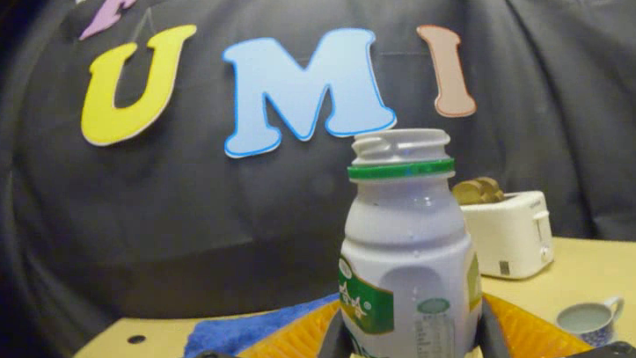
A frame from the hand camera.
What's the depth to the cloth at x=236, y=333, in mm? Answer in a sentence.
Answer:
It's about 408 millimetres away.
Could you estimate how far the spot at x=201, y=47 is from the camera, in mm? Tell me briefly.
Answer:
About 602 millimetres from the camera.
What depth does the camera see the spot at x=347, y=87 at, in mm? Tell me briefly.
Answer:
Approximately 636 millimetres.
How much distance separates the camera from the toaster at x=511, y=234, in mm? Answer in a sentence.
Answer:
That's 417 millimetres.
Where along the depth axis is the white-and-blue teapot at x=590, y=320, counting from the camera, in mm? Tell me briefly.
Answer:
Around 147 millimetres.
